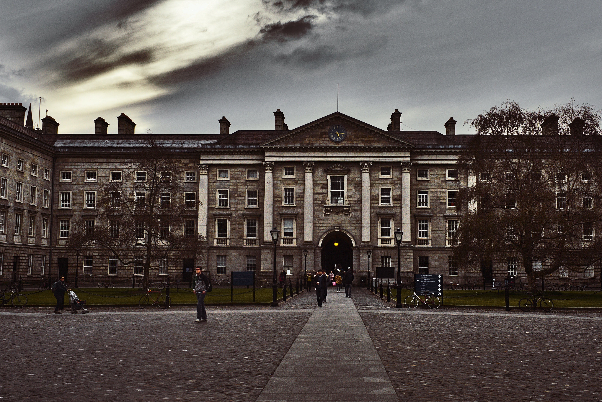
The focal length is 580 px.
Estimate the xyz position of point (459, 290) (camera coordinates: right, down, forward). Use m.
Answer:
(13.44, 7.55, 48.49)

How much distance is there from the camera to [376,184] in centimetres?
5919

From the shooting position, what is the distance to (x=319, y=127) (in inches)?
2349

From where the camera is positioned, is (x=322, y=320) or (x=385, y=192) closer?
(x=322, y=320)

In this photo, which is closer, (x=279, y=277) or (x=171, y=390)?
(x=171, y=390)

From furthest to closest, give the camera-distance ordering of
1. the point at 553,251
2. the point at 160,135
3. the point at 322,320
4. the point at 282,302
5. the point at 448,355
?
the point at 160,135 → the point at 553,251 → the point at 282,302 → the point at 322,320 → the point at 448,355

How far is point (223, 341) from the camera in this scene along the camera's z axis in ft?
45.0

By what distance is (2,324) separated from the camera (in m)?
19.1

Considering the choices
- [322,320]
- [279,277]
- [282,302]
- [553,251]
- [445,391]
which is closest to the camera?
[445,391]

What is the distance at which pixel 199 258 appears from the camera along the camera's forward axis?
59.4 metres

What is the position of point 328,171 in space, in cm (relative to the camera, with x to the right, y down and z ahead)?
(285, -303, 5953)

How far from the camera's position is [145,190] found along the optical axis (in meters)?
45.2

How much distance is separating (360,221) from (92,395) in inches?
2035

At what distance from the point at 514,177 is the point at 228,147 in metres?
31.2

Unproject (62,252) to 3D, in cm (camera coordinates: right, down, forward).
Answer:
(-2430, 526, 6052)

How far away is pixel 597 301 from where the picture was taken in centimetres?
3039

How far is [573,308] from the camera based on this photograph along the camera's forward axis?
25.5 metres

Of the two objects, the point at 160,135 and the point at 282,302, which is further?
the point at 160,135

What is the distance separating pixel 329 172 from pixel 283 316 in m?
38.9

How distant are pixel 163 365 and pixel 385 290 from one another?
37.9 meters

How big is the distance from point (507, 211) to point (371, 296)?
402 inches

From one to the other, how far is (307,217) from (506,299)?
113ft

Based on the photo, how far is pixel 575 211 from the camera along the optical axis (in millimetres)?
35824
